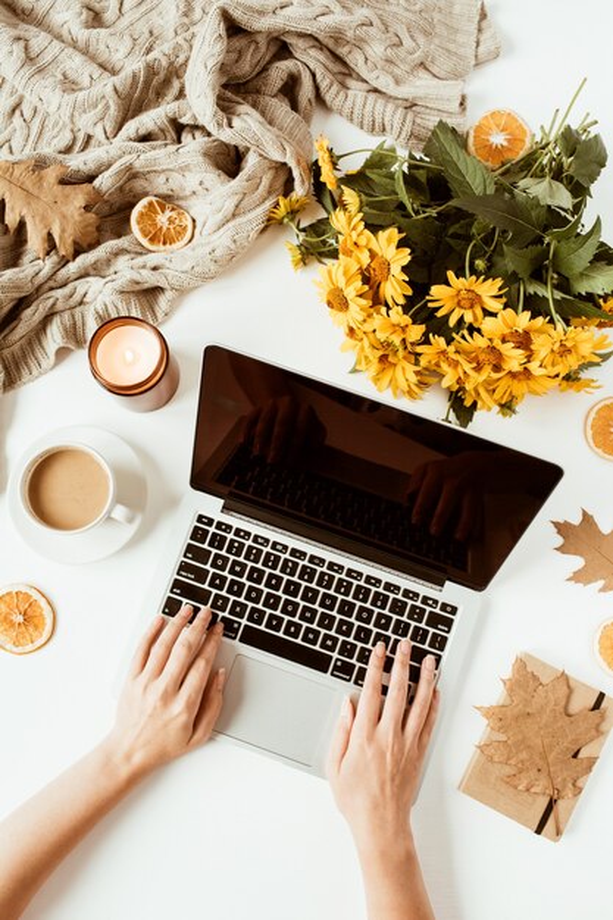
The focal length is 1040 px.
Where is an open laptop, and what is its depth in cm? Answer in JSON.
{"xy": [332, 543], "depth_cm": 101.4}
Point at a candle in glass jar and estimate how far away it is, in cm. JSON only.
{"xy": [134, 363], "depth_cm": 99.0}
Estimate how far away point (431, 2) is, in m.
1.099
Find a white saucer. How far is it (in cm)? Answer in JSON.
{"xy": [105, 529], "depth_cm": 100.9}
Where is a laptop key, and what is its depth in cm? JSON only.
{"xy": [287, 648], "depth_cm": 100.9}
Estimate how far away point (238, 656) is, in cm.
101.5
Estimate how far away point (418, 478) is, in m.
0.947
